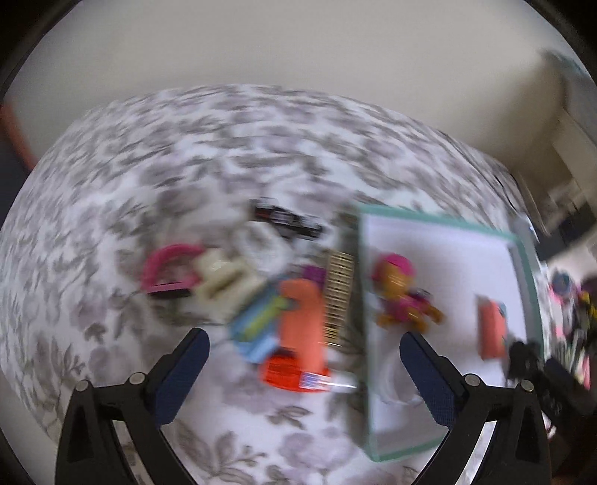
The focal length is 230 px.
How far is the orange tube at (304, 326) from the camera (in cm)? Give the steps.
True span: about 3.3 cm
Edges: (278, 327), (324, 326)
Apparent span = sqrt((324 - 278)^2 + (327 - 326)^2) = 46 px
Depth = focal length * true span / apparent span = 230 * 3.3 / 46 = 16.5 cm
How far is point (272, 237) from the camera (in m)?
0.175
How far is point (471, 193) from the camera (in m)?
0.295
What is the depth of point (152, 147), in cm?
26.4
